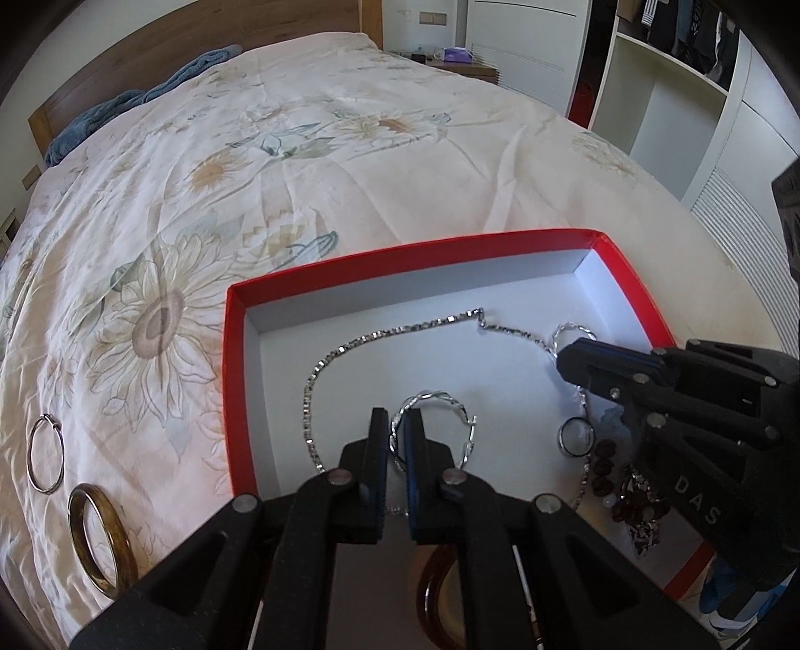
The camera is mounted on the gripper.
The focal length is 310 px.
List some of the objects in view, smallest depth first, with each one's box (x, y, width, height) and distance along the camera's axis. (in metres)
silver ring: [389, 391, 87, 81], 0.130 m
red and white box: [222, 229, 489, 421], 0.139 m

